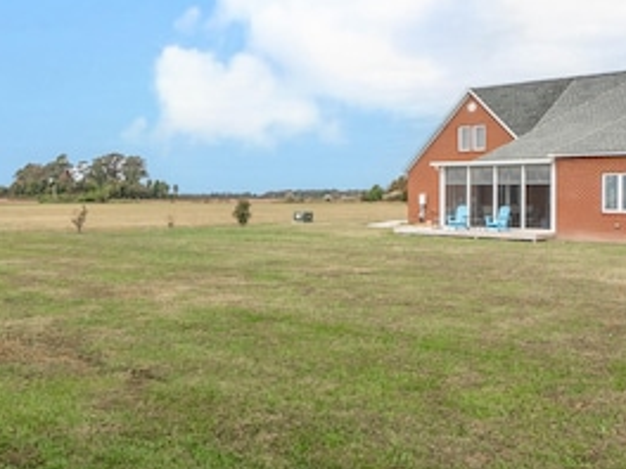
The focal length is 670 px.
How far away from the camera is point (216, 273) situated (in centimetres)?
1473

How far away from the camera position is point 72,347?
7.87 metres

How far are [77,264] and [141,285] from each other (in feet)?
16.2

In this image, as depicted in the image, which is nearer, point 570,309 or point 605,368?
point 605,368

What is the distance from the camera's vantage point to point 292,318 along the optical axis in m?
9.38

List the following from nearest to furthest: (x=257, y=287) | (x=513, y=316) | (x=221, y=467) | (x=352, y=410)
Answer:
1. (x=221, y=467)
2. (x=352, y=410)
3. (x=513, y=316)
4. (x=257, y=287)

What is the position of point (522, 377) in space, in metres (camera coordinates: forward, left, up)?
(6.38, -1.98, -1.34)

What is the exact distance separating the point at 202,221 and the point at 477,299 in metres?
35.1

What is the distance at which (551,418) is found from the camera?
525 cm

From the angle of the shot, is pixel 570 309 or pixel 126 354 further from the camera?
pixel 570 309

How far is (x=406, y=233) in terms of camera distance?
27371 millimetres

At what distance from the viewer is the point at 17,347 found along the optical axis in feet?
25.8

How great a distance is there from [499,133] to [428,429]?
29487 millimetres

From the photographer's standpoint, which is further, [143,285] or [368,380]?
[143,285]

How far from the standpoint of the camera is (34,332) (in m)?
8.67

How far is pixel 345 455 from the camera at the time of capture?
455 cm

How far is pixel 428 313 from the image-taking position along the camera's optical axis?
9.72 metres

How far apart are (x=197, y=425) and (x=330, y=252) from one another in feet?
47.6

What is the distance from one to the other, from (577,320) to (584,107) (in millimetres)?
23926

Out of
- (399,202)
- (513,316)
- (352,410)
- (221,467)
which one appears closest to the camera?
(221,467)

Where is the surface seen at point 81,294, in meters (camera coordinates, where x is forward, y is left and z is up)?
(11.88, 4.00, -1.03)

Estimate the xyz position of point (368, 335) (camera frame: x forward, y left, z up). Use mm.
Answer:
(8277, -687, -1216)

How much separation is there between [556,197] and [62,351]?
2115 cm
